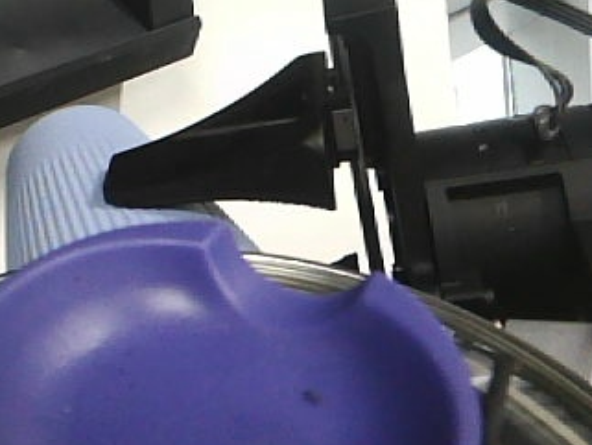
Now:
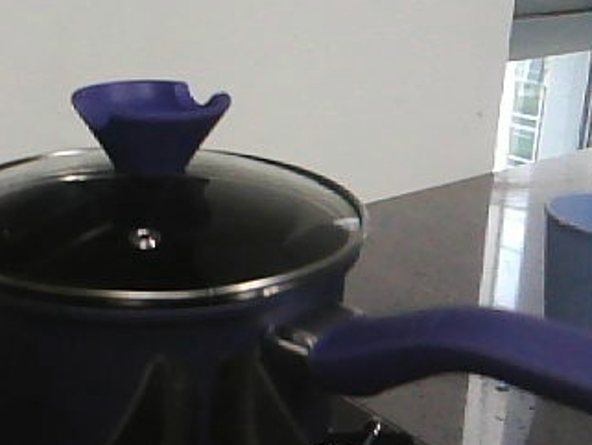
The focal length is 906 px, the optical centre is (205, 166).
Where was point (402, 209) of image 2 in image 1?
hidden
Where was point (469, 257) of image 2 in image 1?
hidden
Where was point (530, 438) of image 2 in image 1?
out of view
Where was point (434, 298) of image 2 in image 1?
out of view
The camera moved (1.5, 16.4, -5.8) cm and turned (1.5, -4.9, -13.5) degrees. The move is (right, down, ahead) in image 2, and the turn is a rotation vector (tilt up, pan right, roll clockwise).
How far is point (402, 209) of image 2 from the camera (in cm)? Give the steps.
Match in image 1: hidden, so can't triangulate
Estimated depth ≈ 81.6 cm
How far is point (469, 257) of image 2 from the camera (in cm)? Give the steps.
Match in image 1: hidden, so can't triangulate
Estimated depth ≈ 71.2 cm
